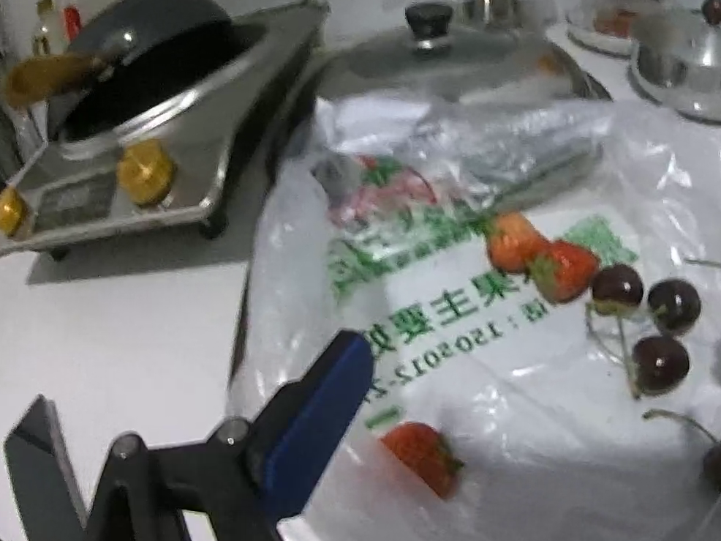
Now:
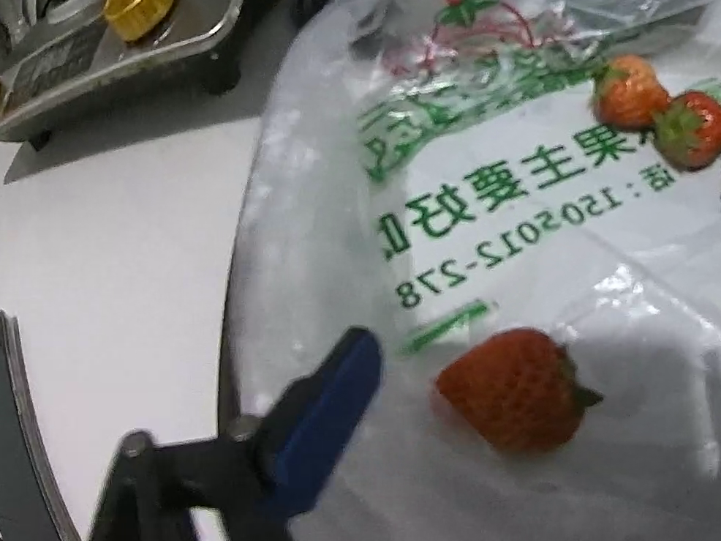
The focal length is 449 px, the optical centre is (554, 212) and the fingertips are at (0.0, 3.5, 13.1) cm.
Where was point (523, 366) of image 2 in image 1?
[412, 442]
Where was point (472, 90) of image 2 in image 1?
[392, 239]
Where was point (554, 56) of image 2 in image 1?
[457, 210]
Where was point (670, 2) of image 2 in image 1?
[545, 158]
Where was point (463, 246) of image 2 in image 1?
[386, 369]
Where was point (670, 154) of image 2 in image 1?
[544, 291]
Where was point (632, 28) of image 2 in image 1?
[519, 182]
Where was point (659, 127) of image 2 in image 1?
[532, 272]
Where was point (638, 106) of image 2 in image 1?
[516, 255]
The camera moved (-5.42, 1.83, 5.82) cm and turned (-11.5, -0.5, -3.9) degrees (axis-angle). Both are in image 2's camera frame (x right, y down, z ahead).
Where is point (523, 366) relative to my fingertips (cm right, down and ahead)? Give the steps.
In image 1: (412, 442)
Lens distortion: too large to triangulate
Depth ≈ 10.5 cm
Right of the camera ≈ -0.8 cm
Down from the camera ≈ 3.8 cm
From the fingertips = (right, down, depth) − fingertips = (-0.8, 3.8, 10.5) − (0.0, 3.5, 13.1) = (-0.8, 0.3, -2.6) cm
Between the fingers? maybe
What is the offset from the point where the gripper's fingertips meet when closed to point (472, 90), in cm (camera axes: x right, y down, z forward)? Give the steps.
In image 1: (392, 239)
Lens distortion: small
Corrected for the turn = (392, 239) rotated by (11.5, 0.5, 3.9) degrees = (396, 137)
Shift in x = 396 − 472 = -76 px
Pixels from centre = 396 − 554 = -158 px
Depth = (focal length × move right − pixels from centre × move ahead) ÷ shift = (449 × (-5.42) − (-158) × 5.82) ÷ (-76) = (-2433.58 − (-919.56)) ÷ (-76) = -1514.02 ÷ (-76) = 19.9 cm
Right of the camera ≈ -3.8 cm
Down from the camera ≈ -5.6 cm
From the fingertips = (right, down, depth) − fingertips = (-3.8, -5.6, 19.9) − (0.0, 3.5, 13.1) = (-3.8, -9.1, 6.8) cm
Between the fingers? no
